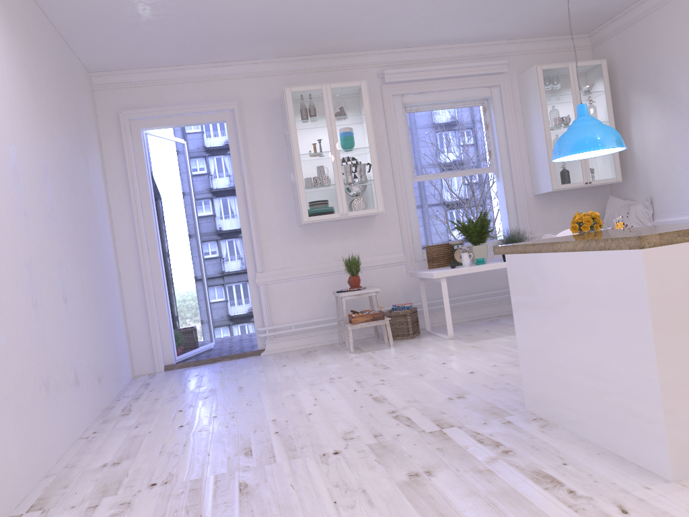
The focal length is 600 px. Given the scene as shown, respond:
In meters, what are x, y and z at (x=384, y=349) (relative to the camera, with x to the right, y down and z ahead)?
(0.36, 0.81, 5.36)

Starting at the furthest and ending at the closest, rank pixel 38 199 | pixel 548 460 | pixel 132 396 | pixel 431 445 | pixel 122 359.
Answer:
1. pixel 122 359
2. pixel 132 396
3. pixel 38 199
4. pixel 431 445
5. pixel 548 460

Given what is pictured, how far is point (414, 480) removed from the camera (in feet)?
7.66

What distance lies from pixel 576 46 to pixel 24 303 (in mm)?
6118

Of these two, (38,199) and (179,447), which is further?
(38,199)

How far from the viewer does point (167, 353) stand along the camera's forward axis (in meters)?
5.89

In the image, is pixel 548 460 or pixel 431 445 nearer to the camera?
pixel 548 460

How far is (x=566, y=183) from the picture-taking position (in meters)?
6.20

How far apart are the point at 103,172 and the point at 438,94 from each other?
3509mm

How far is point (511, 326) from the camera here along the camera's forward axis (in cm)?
559

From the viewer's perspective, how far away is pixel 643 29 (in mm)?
5884

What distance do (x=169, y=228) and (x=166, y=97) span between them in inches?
53.2

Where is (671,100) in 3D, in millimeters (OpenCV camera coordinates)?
(3100, -1494, 5651)

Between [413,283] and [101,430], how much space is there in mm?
3470

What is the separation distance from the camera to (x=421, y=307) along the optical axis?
6314 millimetres

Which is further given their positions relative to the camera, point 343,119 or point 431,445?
point 343,119

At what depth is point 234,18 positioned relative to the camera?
489 cm

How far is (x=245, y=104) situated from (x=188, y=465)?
4.02 metres

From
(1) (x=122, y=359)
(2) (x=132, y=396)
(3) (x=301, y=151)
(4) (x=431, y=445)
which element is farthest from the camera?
(3) (x=301, y=151)

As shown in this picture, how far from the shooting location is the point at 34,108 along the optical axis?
377cm

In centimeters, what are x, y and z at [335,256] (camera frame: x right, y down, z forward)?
(-9, -2, 615)

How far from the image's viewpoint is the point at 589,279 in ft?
7.66

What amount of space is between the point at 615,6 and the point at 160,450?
225 inches
